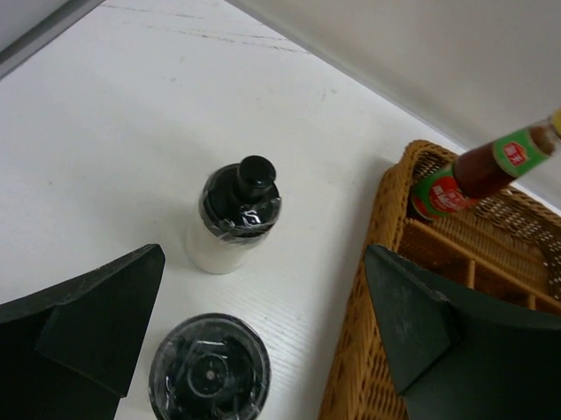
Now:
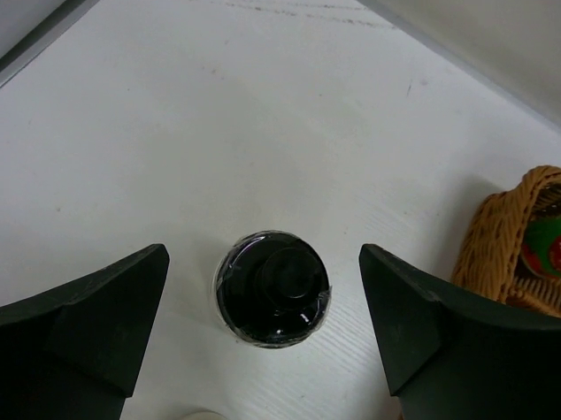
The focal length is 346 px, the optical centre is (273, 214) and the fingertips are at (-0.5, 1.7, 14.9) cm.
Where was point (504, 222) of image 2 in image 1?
[397, 178]
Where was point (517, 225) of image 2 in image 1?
[404, 178]
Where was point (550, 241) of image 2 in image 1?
[429, 189]
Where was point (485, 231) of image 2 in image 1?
[387, 189]
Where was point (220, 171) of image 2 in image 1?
[183, 154]
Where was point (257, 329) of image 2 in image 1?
[235, 220]
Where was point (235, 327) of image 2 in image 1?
[219, 220]
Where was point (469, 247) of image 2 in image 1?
[378, 202]
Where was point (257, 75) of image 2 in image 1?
[207, 83]
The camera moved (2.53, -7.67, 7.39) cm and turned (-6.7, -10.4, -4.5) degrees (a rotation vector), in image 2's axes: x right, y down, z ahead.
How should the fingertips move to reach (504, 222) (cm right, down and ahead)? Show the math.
Match in image 1: (397, 178)
Lens distortion: small
With the camera's turn undone = (397, 178) rotated by (6.7, 10.4, 4.5) degrees = (481, 145)
Disparity in y = 145 − 222 = -77 px
Pixels from centre = 145 − 214 = -69 px
Depth = (focal length × move down − pixels from centre × move ahead) ÷ disparity = (346 × (-7.67) − (-69) × 7.39) ÷ (-77) = (-2653.82 − (-509.91)) ÷ (-77) = -2143.91 ÷ (-77) = 27.8 cm
Right of the camera ≈ 18.9 cm
Down from the camera ≈ 0.6 cm
Offset = (right, down, depth) − fingertips = (18.9, 0.6, 27.8) − (-0.5, 1.7, 14.9) = (19.4, -1.1, 12.9) cm
Between the fingers? no
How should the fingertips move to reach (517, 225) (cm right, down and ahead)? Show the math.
Match in image 1: (404, 178)
Lens distortion: small
With the camera's turn undone = (404, 178) rotated by (6.7, 10.4, 4.5) degrees = (490, 145)
Disparity in y = 145 − 225 = -80 px
Pixels from centre = 145 − 214 = -69 px
Depth = (focal length × move down − pixels from centre × move ahead) ÷ disparity = (346 × (-7.67) − (-69) × 7.39) ÷ (-80) = (-2653.82 − (-509.91)) ÷ (-80) = -2143.91 ÷ (-80) = 26.8 cm
Right of the camera ≈ 19.2 cm
Down from the camera ≈ 0.8 cm
Offset = (right, down, depth) − fingertips = (19.2, 0.8, 26.8) − (-0.5, 1.7, 14.9) = (19.7, -0.9, 11.9) cm
Between the fingers? no
